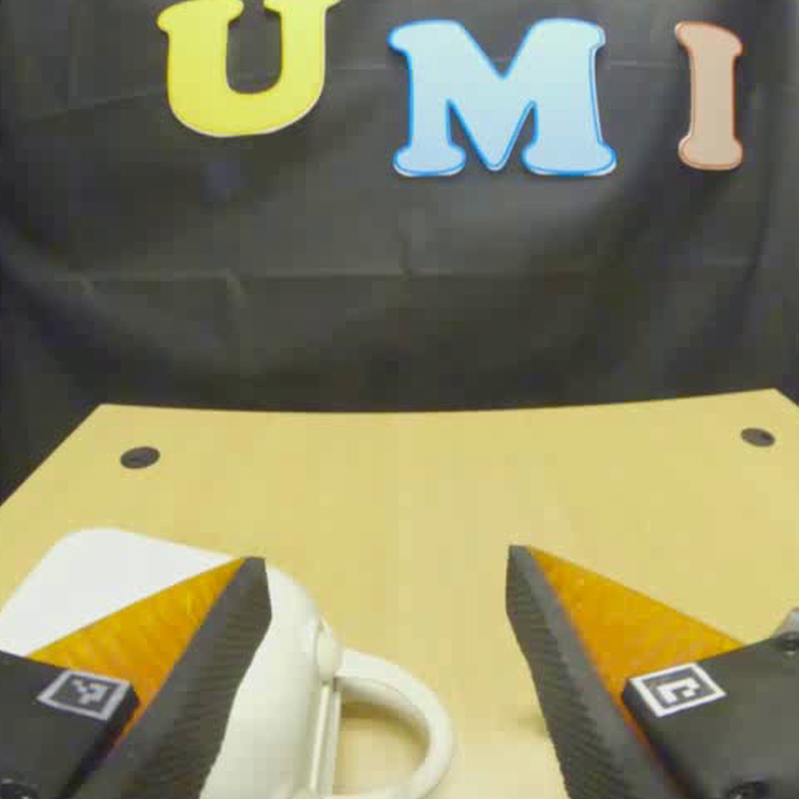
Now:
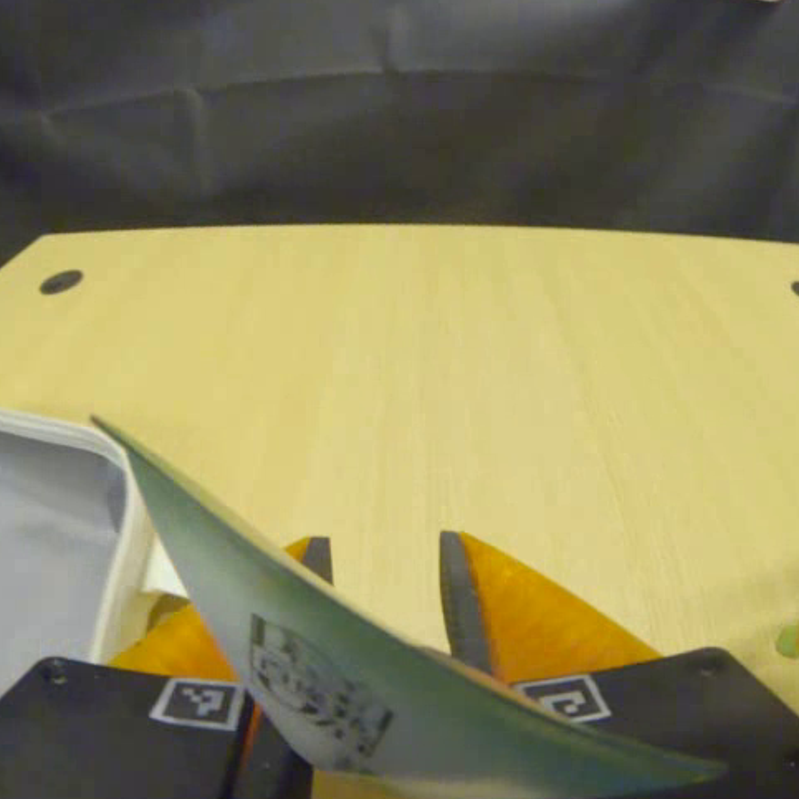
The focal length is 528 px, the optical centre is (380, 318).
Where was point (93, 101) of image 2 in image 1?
[147, 264]
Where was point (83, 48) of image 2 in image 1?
[137, 213]
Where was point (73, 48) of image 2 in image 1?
[127, 211]
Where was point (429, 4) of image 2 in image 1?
[442, 206]
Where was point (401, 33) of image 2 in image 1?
[419, 236]
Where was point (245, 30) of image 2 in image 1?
[287, 216]
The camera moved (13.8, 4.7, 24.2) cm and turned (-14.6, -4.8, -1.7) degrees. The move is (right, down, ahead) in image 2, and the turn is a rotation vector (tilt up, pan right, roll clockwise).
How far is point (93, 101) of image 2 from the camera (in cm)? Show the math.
In image 1: (147, 264)
Lens distortion: too large to triangulate
Depth by eye ≈ 86.7 cm
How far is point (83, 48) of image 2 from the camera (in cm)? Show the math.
In image 1: (137, 213)
Lens distortion: too large to triangulate
Depth by eye ≈ 81.7 cm
